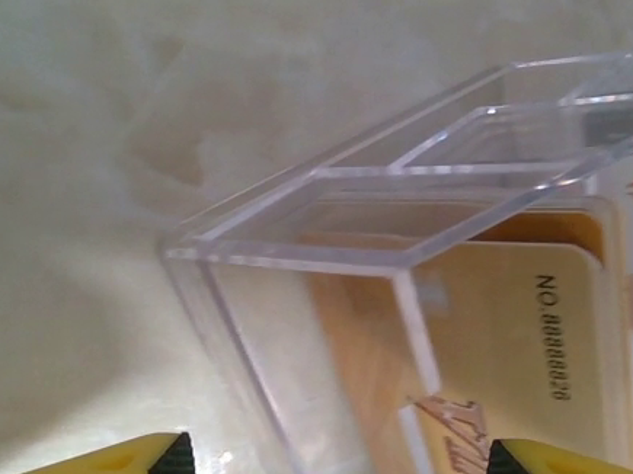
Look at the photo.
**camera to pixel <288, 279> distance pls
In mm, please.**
120

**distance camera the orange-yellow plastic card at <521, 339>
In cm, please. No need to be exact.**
9

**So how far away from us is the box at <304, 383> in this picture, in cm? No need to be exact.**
13

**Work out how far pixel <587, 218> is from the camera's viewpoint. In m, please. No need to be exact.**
0.08

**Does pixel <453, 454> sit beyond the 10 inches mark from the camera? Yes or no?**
no

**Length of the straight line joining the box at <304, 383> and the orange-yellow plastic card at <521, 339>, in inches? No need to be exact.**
2

